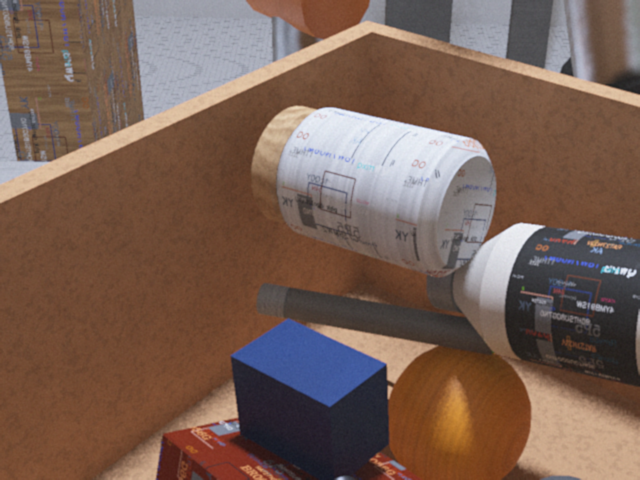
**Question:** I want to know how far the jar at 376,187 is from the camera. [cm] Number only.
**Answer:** 42.2

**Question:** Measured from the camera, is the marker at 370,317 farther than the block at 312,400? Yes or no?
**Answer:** yes

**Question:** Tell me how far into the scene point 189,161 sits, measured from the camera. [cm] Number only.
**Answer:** 47.9

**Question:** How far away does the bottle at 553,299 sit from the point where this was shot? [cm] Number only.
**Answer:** 40.7

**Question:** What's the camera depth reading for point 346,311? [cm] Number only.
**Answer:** 47.9

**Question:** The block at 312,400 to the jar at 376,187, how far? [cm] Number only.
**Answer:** 10.1

